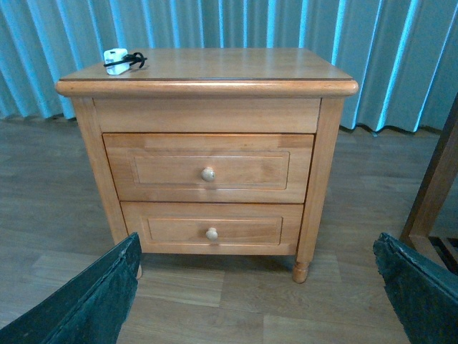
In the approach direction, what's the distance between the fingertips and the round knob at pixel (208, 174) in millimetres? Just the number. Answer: 375
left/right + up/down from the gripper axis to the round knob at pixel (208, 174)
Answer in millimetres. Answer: left by 48; down by 189
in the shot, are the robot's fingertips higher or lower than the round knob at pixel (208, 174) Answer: lower
